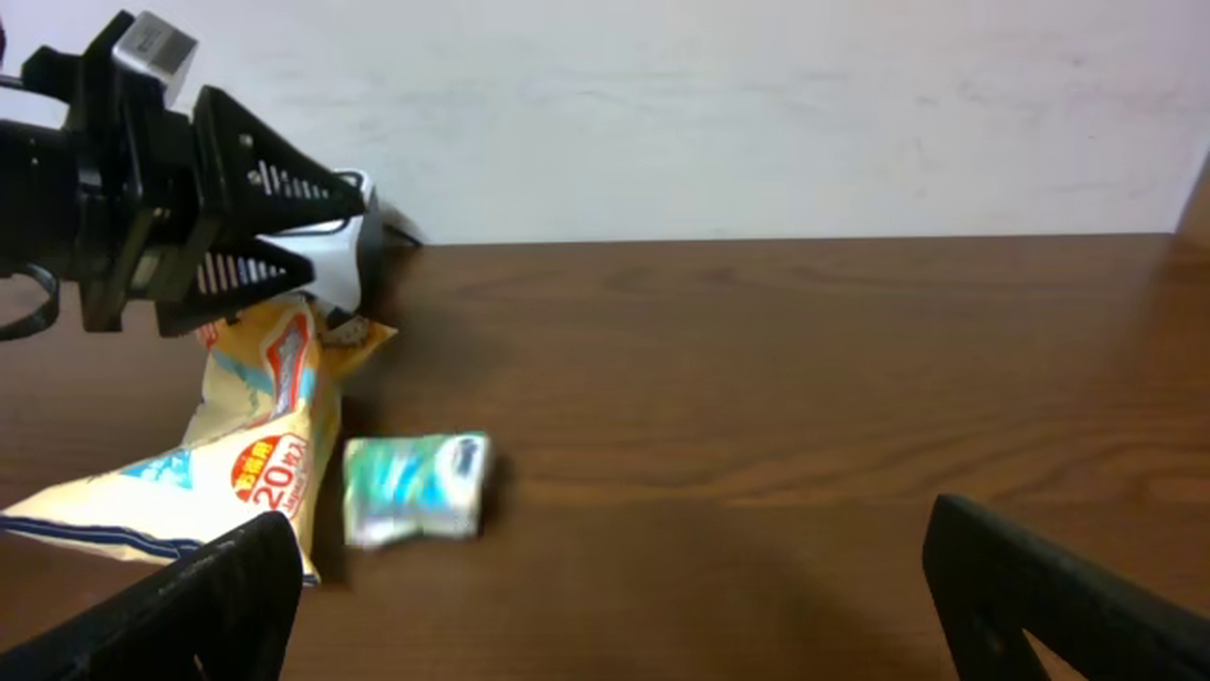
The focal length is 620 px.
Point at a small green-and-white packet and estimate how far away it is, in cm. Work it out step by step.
Pixel: (418, 487)
Endpoints: (345, 493), (483, 486)
Span in pixels = sqrt((483 - 345)^2 + (493 - 486)^2) = 138 px
Actual span ≈ 6.6 cm
Distance = focal length * actual span / span in pixels = 620 * 6.6 / 138 = 29.7 cm
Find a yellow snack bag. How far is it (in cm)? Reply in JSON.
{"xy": [210, 454], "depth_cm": 27.6}
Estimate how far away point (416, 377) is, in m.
0.43
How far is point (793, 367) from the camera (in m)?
0.43
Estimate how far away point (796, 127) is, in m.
0.56
